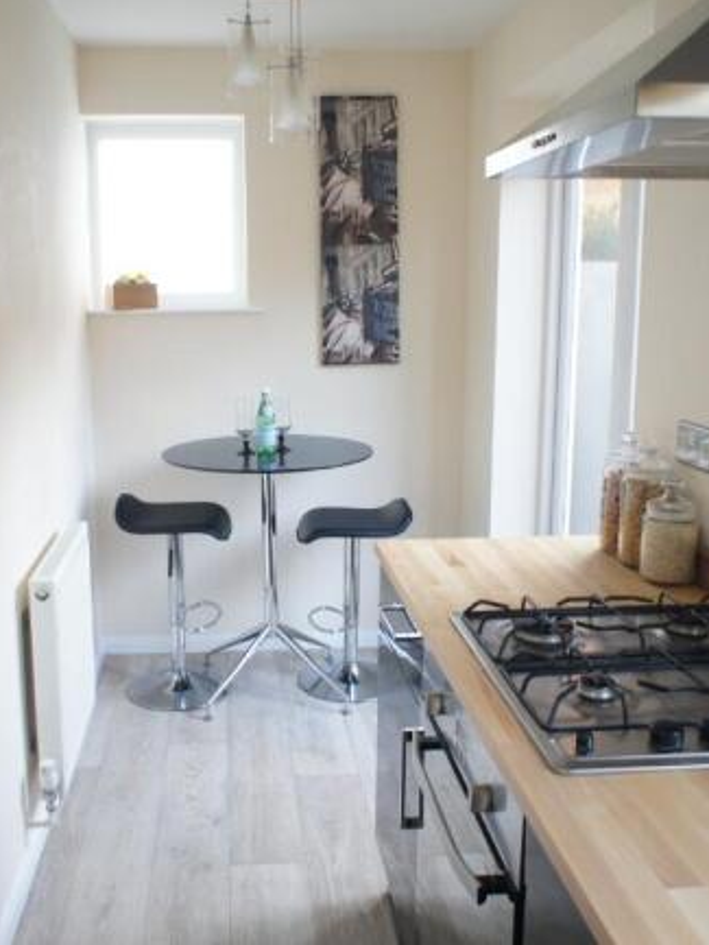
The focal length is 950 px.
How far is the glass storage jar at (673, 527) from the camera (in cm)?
188.4
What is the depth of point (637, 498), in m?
1.92
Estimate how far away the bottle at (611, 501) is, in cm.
207.3
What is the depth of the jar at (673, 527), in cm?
188.4
